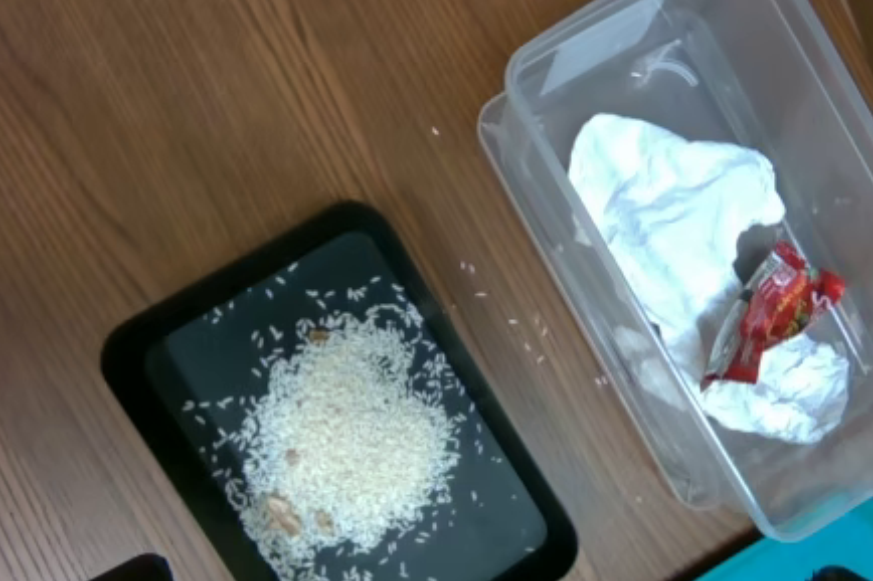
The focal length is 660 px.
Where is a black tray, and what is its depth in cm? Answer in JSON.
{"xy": [180, 356], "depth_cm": 40.8}
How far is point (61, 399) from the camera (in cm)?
39.7
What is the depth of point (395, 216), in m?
0.435
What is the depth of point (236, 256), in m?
0.416
